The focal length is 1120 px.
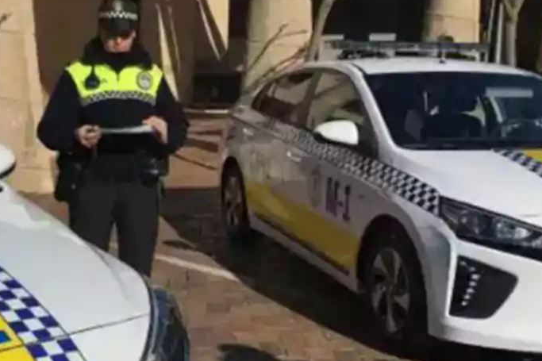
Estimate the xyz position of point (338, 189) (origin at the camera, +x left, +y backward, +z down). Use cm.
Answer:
(-37, -617, 5)

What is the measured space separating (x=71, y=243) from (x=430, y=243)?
2192mm

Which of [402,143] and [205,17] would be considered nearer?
[402,143]

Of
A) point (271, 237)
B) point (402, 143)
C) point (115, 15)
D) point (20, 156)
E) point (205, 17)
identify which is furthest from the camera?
point (205, 17)

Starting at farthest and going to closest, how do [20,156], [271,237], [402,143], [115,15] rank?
[20,156]
[271,237]
[402,143]
[115,15]

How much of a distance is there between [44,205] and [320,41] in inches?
141

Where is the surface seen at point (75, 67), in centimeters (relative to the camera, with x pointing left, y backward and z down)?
(89, -512, -52)

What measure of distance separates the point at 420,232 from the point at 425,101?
1.21 m

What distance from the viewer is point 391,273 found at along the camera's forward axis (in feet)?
18.3

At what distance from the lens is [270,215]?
24.0 ft

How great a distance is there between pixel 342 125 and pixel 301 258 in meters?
1.39

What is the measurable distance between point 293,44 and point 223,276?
599 cm

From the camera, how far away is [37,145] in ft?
33.2

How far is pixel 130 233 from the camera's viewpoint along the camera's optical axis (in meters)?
5.27

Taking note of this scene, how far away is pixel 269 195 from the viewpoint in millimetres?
7289

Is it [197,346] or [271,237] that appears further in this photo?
[271,237]

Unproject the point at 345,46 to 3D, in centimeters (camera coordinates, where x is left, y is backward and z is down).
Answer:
(-56, -836, -100)

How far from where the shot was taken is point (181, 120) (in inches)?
207

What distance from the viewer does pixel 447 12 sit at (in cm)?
1531

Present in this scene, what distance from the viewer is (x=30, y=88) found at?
402 inches

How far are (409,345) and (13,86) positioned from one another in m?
5.60

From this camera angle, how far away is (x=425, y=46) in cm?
779

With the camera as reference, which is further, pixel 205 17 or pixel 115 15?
pixel 205 17
